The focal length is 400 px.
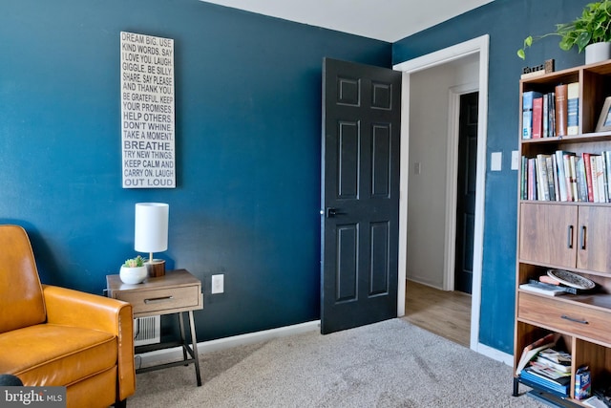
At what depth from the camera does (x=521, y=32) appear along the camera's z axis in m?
2.43

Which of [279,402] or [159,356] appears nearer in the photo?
[279,402]

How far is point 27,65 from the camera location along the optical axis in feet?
7.11

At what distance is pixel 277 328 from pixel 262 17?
2223mm

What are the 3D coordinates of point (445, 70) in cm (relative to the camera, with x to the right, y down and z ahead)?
(149, -142, 428)

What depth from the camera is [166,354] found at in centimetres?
255

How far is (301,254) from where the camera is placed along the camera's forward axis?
306 cm

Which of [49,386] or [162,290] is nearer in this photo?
[49,386]

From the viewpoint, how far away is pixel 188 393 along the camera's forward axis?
2.15 m

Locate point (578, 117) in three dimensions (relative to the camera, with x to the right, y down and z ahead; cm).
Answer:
(130, -42, 193)

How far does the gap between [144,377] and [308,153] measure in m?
1.83

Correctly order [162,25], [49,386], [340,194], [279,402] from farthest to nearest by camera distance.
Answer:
[340,194] → [162,25] → [279,402] → [49,386]

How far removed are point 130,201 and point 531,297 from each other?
2.31 metres

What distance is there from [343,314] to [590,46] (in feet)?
7.32

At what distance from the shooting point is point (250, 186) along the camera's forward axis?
282cm

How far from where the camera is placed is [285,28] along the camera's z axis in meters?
2.90

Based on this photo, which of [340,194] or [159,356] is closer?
[159,356]

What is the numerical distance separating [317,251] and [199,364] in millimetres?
1209

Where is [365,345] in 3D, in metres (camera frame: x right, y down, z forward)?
(0.41, 0.98, 2.79)

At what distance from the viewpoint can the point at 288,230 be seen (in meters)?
2.99

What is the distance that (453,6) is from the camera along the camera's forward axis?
2.66 metres

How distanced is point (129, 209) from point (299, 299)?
54.5 inches

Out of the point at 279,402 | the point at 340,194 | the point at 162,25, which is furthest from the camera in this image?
the point at 340,194
